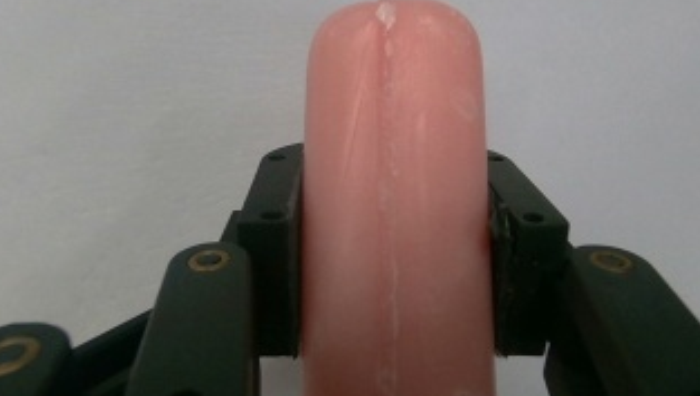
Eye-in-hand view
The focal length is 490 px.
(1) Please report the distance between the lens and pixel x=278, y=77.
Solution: 14.2 cm
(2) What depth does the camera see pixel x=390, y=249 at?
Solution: 8.1 cm
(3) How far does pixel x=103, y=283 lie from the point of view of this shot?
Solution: 12.6 cm
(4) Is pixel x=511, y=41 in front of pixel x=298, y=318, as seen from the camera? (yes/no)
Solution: No
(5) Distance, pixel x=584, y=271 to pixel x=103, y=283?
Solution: 11.4 cm
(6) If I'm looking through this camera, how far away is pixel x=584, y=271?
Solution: 7.3 cm
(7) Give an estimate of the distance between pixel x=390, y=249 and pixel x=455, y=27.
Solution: 4.4 cm
